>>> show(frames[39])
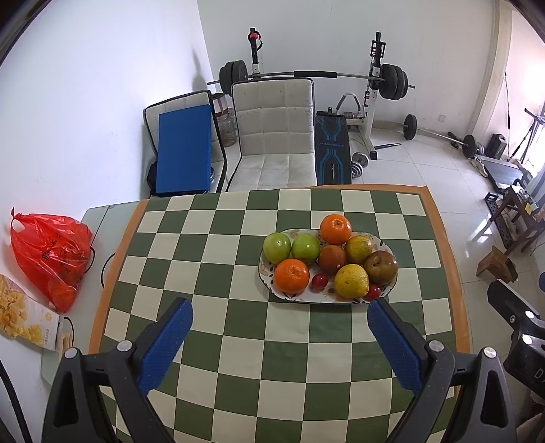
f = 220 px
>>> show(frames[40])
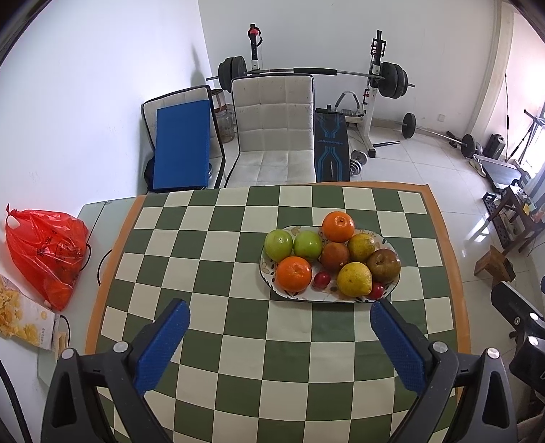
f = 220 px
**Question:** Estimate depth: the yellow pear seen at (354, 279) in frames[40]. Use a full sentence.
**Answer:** From where the picture was taken, the yellow pear seen at (354, 279) in frames[40] is about 13.1 in away.

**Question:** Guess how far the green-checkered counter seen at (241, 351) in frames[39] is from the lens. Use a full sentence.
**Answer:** From where the picture was taken, the green-checkered counter seen at (241, 351) in frames[39] is about 13.5 in away.

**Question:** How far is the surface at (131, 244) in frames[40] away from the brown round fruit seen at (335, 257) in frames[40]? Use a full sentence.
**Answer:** The brown round fruit seen at (335, 257) in frames[40] lies at a distance from the surface at (131, 244) in frames[40] of about 19.5 in.

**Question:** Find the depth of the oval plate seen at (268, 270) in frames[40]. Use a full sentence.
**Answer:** The oval plate seen at (268, 270) in frames[40] is at a depth of 15.9 in.

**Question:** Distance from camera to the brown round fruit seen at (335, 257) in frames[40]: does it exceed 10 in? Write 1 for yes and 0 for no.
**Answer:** 1

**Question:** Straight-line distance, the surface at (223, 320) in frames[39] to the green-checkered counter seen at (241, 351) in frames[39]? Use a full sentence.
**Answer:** Measured in 3D, the distance from the surface at (223, 320) in frames[39] to the green-checkered counter seen at (241, 351) in frames[39] is 2.7 in.

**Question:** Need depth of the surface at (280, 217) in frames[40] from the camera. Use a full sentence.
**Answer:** The camera depth at the surface at (280, 217) in frames[40] is 19.7 in.

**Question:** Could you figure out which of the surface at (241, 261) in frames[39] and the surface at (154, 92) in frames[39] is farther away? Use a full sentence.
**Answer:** Checking the surface at (241, 261) in frames[39] against the surface at (154, 92) in frames[39], the farther from the camera turns out to be the surface at (154, 92) in frames[39].

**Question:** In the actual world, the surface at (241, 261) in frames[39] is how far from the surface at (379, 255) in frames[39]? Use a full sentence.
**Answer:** The straight-line distance between the surface at (241, 261) in frames[39] and the surface at (379, 255) in frames[39] is 10.9 in.

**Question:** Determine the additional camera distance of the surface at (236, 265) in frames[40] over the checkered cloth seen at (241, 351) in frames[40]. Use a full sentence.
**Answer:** Along the optical axis, the surface at (236, 265) in frames[40] lies beyond the checkered cloth seen at (241, 351) in frames[40] by 4.0 in.

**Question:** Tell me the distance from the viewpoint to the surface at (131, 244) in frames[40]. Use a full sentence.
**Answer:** The surface at (131, 244) in frames[40] sits 19.4 in from the camera.

